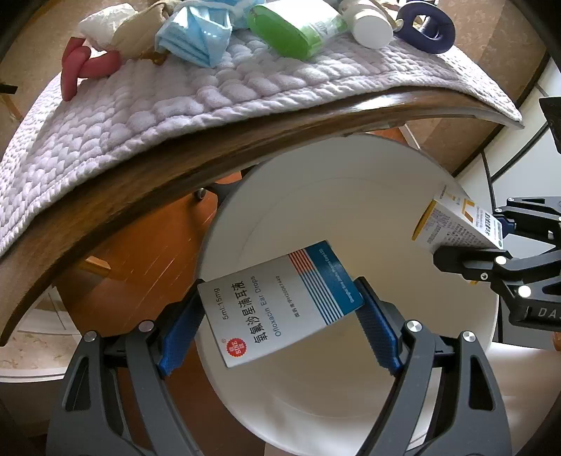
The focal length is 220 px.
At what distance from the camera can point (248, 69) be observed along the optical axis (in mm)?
90

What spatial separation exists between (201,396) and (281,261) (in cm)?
107.0

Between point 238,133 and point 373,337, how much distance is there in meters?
0.10

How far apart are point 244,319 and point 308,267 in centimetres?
3.4

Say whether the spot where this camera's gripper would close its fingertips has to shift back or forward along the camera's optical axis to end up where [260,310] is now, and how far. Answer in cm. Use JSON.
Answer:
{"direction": "back", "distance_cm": 5.1}

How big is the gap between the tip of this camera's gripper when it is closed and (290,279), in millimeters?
46

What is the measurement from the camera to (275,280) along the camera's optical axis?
0.282 feet

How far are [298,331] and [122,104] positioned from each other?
14.6cm

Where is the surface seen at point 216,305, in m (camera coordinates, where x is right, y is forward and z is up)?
(-0.024, 0.079, -0.031)

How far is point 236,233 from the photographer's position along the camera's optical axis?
12.9 cm

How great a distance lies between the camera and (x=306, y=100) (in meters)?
0.08

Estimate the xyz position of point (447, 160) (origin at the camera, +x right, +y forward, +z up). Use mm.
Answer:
(1044, 978, 419)

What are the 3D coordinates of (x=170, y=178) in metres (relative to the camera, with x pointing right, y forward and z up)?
(-0.041, 0.075, 0.019)

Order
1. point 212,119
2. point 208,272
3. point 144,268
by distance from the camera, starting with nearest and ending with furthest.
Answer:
point 212,119 < point 208,272 < point 144,268

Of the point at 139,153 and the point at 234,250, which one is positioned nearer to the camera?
the point at 139,153

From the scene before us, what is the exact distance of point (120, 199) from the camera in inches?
2.79

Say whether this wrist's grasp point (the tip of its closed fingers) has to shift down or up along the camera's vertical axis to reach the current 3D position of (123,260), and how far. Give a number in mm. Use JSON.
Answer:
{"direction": "down", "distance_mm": 123}

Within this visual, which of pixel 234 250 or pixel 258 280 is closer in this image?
pixel 258 280

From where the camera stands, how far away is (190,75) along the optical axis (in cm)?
8.9

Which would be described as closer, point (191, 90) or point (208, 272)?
point (191, 90)

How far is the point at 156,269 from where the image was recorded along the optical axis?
0.86 metres

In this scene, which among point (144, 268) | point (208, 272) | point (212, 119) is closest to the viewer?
point (212, 119)

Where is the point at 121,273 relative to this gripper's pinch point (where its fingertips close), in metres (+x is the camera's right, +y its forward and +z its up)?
(-0.751, 0.689, -0.182)

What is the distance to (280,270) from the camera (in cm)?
8.9

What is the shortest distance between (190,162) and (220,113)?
0.02 m

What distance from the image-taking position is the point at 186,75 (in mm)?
89
